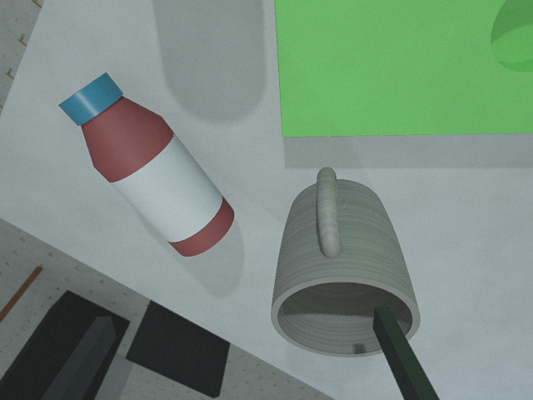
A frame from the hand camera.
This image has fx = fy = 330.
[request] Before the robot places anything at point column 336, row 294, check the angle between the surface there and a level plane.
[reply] 87°
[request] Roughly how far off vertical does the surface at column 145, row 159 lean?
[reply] 50°
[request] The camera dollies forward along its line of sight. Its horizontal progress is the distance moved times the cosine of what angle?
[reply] 50°
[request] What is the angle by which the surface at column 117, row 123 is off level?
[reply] 51°
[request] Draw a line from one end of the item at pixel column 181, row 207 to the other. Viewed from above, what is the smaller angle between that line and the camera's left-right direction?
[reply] 61°
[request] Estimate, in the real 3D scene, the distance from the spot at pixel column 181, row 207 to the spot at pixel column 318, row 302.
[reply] 111 mm
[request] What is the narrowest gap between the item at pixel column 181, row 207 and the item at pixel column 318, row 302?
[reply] 34 mm
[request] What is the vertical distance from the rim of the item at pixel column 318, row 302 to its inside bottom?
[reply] 79 mm
